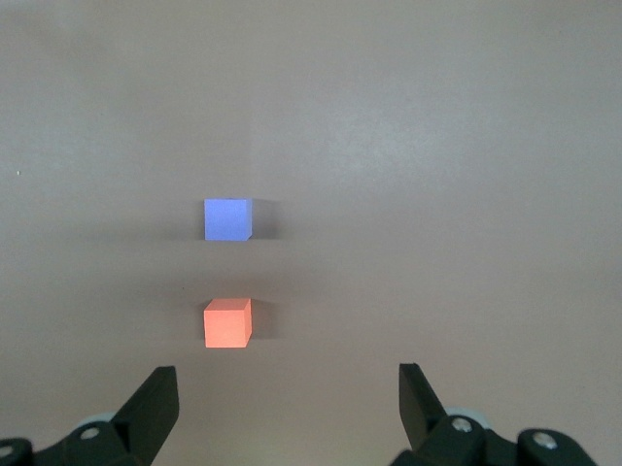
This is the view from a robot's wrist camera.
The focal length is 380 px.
Camera-to-orange block range? [mm]
Answer: approximately 573 mm
Where along the depth axis is the point at <100, 127>, counting from the camera? [mm]
Answer: approximately 585 mm
